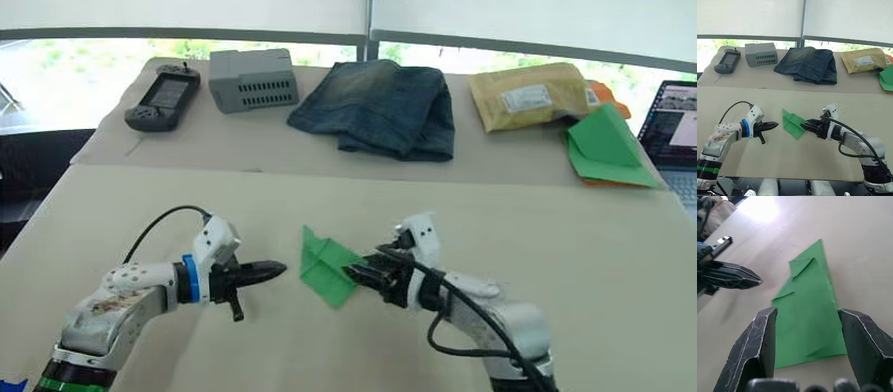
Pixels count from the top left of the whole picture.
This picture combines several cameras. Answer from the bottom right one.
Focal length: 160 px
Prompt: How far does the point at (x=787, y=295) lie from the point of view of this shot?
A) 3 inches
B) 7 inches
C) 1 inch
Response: B

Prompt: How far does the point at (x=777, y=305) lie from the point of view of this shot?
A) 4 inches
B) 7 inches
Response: B

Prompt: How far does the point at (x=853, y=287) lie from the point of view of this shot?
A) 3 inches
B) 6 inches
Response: B

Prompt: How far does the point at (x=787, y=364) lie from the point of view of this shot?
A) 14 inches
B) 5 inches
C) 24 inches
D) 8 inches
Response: B

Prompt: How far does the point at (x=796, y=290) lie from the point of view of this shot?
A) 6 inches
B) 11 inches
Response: A

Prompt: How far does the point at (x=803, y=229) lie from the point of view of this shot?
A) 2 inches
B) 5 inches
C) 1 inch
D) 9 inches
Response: D

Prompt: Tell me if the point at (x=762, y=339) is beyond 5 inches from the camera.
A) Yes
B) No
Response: B

